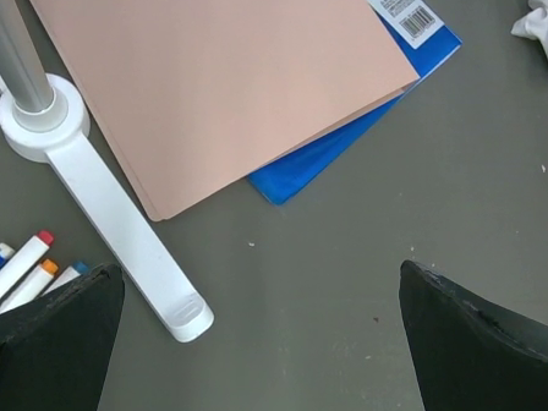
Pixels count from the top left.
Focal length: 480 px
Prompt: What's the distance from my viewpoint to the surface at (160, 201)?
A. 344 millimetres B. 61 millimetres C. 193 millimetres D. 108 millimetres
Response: A. 344 millimetres

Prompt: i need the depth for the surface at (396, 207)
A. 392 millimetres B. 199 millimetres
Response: A. 392 millimetres

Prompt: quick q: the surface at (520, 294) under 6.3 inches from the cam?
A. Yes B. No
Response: B. No

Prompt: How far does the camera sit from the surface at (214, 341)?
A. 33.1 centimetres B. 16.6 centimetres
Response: A. 33.1 centimetres

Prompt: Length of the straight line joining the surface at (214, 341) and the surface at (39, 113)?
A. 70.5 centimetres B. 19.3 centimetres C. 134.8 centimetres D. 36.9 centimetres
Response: B. 19.3 centimetres

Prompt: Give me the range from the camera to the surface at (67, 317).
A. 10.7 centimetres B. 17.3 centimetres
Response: A. 10.7 centimetres

